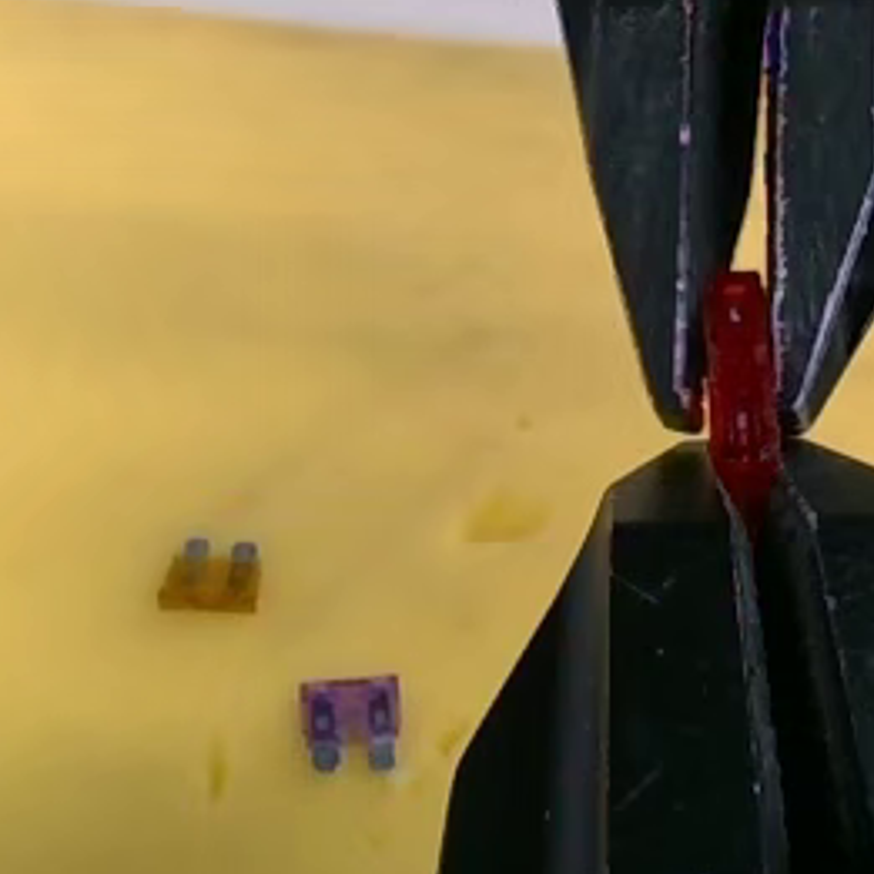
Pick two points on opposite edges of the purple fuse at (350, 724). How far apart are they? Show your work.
Physical span ≈ 1.8 cm
Opposite edges: (301, 727), (398, 722)
Apparent span = sqrt((398 - 301)^2 + (727 - 722)^2) = 97 px
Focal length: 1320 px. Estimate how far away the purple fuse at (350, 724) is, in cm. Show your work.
Depth = focal length * physical span / apparent span = 1320 * 1.8 / 97 = 24.5 cm
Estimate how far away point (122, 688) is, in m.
0.259
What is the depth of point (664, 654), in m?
0.067
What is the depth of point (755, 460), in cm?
8.4
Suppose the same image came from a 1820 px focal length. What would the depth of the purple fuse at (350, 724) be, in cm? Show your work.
Depth = focal length * physical span / apparent span = 1820 * 1.8 / 97 = 33.8 cm
